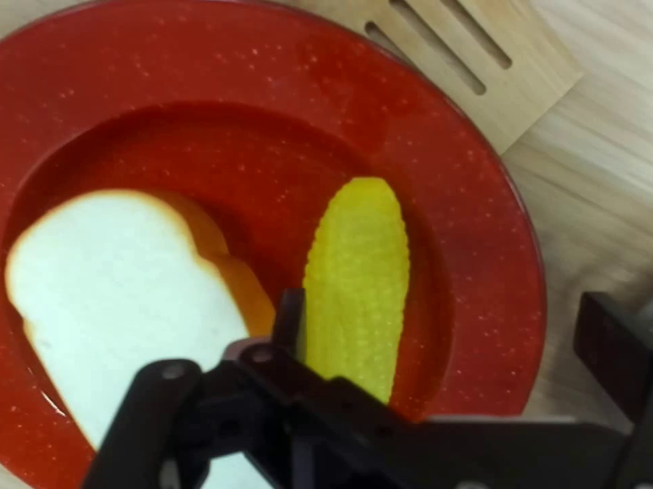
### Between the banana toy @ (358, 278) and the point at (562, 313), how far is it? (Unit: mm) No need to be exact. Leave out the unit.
106

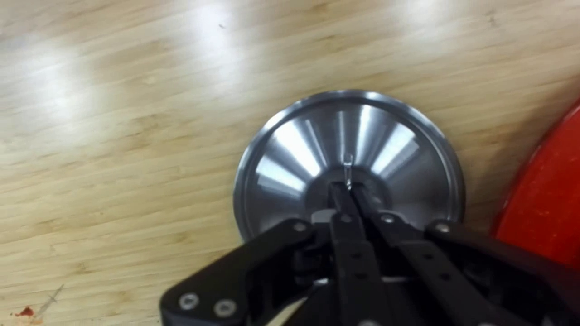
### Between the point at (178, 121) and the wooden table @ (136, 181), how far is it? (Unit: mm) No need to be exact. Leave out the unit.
45

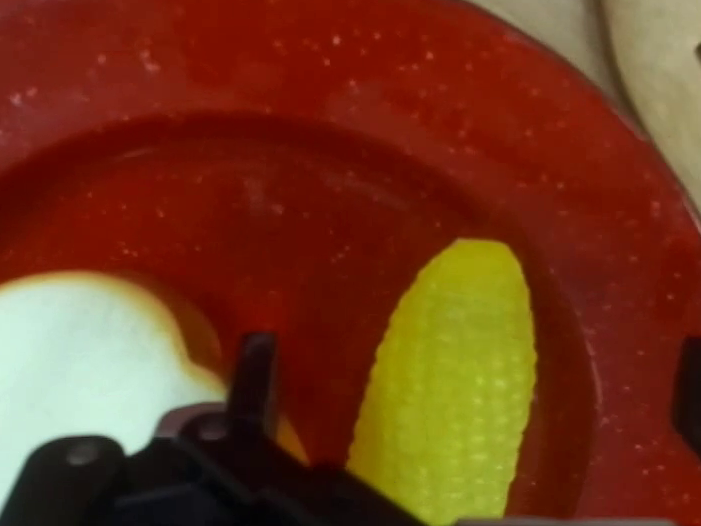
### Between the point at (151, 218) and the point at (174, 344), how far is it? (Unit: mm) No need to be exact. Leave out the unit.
35

